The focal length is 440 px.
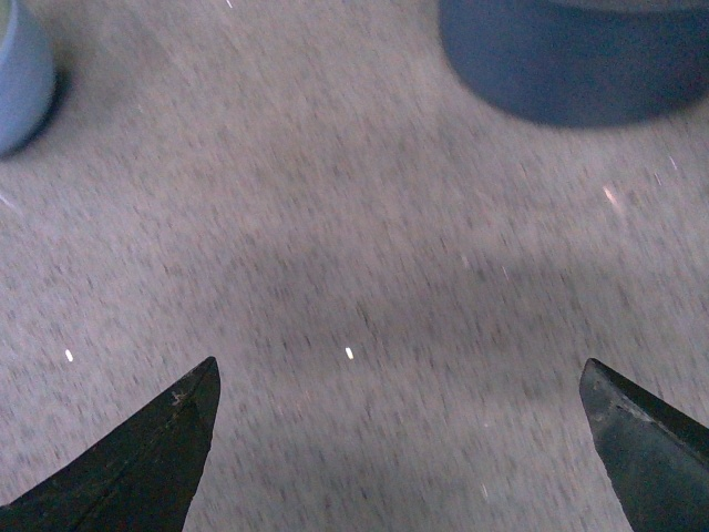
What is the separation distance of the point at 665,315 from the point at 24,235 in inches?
14.62

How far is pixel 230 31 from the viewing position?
0.992 feet

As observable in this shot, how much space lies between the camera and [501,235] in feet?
0.72

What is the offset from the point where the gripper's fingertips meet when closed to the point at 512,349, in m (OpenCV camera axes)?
(0.065, 0.014, 0.102)

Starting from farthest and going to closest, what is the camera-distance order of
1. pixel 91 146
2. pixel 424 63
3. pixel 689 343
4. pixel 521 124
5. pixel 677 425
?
pixel 91 146 → pixel 424 63 → pixel 521 124 → pixel 689 343 → pixel 677 425

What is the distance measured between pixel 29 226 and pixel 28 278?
38mm

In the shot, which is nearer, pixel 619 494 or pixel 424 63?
pixel 619 494

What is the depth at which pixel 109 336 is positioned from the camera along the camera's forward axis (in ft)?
0.83

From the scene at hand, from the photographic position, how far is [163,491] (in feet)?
0.25

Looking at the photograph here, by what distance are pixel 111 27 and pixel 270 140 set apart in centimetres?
18.2

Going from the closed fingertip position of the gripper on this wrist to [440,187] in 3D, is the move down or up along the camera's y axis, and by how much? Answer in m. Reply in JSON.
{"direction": "up", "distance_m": 0.067}

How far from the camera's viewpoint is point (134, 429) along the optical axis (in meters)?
0.07

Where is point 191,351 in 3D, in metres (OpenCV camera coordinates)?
(-0.089, 0.044, 0.238)

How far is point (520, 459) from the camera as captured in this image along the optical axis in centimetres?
18.9

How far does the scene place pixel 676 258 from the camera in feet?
0.65

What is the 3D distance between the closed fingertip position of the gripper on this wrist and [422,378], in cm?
11.3

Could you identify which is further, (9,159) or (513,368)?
(9,159)

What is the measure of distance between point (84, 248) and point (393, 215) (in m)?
0.20

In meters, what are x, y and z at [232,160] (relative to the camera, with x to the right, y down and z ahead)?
(-0.075, -0.068, 0.270)

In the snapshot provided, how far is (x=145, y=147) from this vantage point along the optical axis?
28.8cm

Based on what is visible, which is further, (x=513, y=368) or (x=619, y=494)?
(x=513, y=368)

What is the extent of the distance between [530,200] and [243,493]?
0.20 metres

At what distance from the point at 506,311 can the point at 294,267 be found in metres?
0.11

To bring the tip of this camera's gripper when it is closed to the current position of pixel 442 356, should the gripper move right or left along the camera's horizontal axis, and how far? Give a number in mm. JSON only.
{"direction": "right", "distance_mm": 33}

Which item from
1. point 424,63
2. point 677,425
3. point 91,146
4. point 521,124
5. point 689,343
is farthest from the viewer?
point 91,146

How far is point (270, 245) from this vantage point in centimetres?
24.6

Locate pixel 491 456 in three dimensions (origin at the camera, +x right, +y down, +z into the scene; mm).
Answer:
(60, 81, 192)
